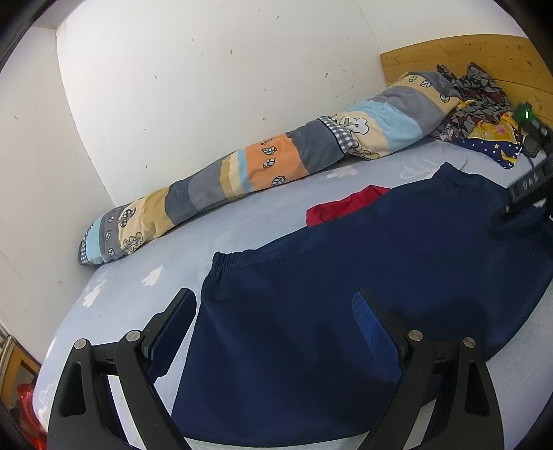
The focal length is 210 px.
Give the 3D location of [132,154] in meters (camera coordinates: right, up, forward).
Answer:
(-0.845, 0.457, 0.993)

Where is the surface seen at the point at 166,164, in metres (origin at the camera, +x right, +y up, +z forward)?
(-0.627, 0.386, 1.062)

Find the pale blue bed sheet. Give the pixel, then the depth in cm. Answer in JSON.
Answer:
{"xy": [145, 287], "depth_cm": 44.9}

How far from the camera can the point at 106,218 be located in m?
0.717

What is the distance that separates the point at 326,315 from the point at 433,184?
1.001 ft

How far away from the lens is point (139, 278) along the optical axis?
50.6 cm

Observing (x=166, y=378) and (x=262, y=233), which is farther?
(x=262, y=233)

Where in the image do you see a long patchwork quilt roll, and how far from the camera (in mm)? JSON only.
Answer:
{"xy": [270, 166], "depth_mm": 613}

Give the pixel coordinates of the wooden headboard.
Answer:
(460, 55)

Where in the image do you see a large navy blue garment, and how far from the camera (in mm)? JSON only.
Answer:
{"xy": [322, 282], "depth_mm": 258}

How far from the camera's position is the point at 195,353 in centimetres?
23.0

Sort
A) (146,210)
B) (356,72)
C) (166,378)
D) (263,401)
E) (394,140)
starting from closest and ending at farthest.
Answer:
(263,401) < (166,378) < (394,140) < (146,210) < (356,72)

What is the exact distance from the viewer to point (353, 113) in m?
0.618

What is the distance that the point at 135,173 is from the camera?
3.445 feet

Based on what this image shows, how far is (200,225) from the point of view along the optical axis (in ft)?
2.087

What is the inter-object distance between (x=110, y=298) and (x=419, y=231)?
0.761 m

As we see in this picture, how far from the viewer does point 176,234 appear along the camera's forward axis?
0.654m

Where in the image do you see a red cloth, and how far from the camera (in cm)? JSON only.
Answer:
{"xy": [342, 208], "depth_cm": 39.3}

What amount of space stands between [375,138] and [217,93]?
2.756ft

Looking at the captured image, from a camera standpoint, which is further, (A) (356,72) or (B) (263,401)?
(A) (356,72)

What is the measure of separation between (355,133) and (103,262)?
1.110 m

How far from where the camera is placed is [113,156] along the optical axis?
0.971 meters
